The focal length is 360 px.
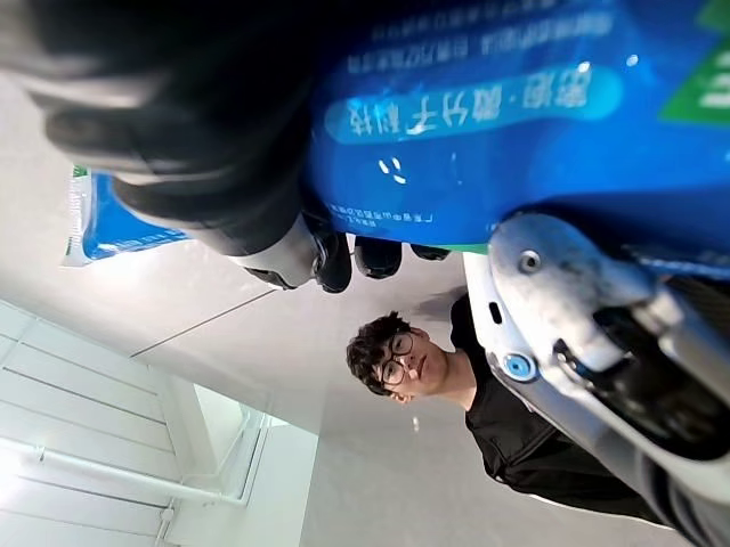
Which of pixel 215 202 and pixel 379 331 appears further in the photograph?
pixel 379 331

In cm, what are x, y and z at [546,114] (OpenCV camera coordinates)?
(3.3, -3.0, 6.0)

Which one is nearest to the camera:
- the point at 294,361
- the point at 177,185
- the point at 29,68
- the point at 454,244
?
the point at 29,68

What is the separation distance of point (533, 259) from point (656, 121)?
0.089 feet

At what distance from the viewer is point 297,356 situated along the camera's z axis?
3.835 ft

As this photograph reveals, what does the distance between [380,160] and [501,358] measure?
0.067 meters

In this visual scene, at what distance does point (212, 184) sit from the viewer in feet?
0.223

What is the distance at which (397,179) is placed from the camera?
77 mm

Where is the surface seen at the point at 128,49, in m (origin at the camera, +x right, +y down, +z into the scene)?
(-0.028, -0.030, 0.045)

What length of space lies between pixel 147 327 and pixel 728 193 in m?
1.372

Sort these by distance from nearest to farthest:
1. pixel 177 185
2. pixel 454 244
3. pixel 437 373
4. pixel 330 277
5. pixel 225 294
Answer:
pixel 177 185 < pixel 454 244 < pixel 330 277 < pixel 437 373 < pixel 225 294

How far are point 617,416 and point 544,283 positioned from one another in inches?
1.02

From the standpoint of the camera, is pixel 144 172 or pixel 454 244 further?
pixel 454 244

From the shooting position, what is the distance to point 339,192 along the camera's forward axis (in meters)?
0.088

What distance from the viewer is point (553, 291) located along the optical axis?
0.066 metres

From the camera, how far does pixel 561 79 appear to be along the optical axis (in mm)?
58

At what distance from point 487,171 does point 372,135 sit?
0.076 feet

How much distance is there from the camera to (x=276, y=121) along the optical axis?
0.064 metres

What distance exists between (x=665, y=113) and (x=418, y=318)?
34.89 inches

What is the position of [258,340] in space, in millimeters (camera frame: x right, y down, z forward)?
(-280, 153, 1127)

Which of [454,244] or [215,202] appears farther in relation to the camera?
[454,244]

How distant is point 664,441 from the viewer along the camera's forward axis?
0.201 feet

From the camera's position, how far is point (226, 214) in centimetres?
7.5
